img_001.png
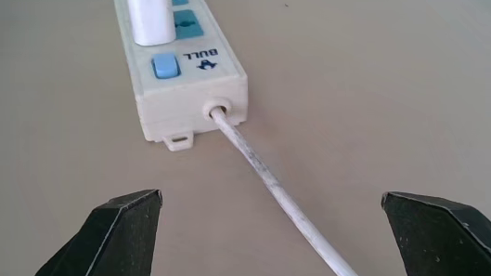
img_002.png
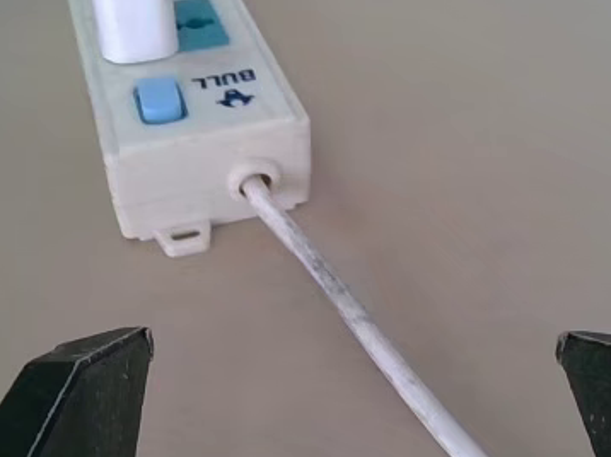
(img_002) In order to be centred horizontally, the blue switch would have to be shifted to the right.
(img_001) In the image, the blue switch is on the left.
